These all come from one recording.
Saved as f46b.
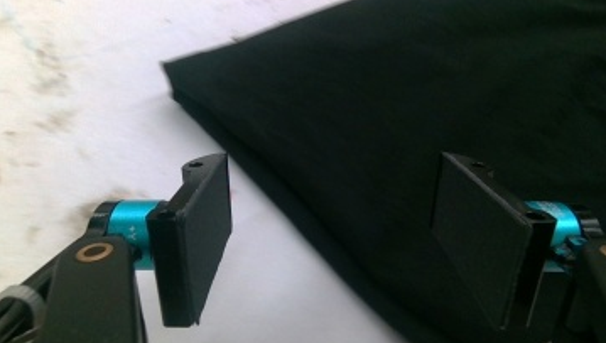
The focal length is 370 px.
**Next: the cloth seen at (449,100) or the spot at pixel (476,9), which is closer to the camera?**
The cloth seen at (449,100).

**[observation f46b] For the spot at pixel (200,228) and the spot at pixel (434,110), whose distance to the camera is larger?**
The spot at pixel (434,110).

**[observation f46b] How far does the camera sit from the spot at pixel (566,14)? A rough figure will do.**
About 28 cm.

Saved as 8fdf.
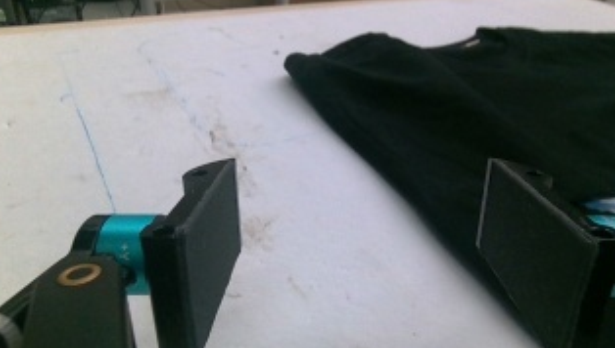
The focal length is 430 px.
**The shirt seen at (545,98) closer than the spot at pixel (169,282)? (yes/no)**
No.

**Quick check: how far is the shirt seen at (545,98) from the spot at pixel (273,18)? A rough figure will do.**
About 24 cm.

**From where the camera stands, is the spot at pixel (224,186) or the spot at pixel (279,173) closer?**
The spot at pixel (224,186).

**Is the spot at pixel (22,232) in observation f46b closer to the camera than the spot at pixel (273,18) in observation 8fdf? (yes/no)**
Yes.

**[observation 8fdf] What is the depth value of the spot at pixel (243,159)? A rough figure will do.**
About 22 cm.

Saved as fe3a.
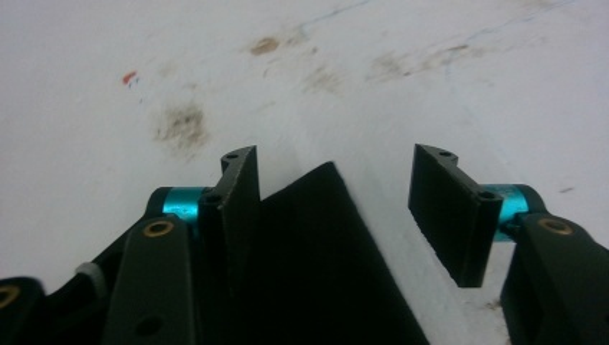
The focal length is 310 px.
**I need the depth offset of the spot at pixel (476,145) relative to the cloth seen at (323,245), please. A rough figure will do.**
About 3 cm.

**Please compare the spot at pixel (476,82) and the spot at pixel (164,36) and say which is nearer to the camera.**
The spot at pixel (476,82).

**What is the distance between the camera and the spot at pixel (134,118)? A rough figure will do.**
About 17 cm.

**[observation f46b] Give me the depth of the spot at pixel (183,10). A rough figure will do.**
About 28 cm.

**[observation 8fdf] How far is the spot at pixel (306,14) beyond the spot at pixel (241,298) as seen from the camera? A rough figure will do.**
About 26 cm.

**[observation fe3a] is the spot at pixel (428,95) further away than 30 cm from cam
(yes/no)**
No.

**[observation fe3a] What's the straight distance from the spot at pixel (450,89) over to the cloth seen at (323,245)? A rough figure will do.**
About 10 cm.

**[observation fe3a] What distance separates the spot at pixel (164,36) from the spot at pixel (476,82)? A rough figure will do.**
About 18 cm.

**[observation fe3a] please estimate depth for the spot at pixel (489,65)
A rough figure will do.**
About 16 cm.

